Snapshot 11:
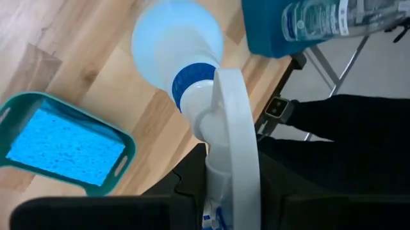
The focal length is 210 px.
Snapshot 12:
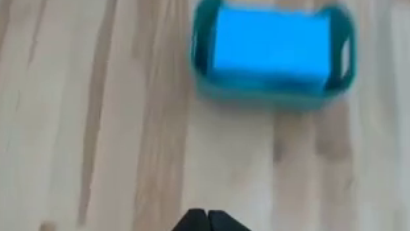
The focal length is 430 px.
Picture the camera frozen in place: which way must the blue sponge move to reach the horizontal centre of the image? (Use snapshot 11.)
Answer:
right
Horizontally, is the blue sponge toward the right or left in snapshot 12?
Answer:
right
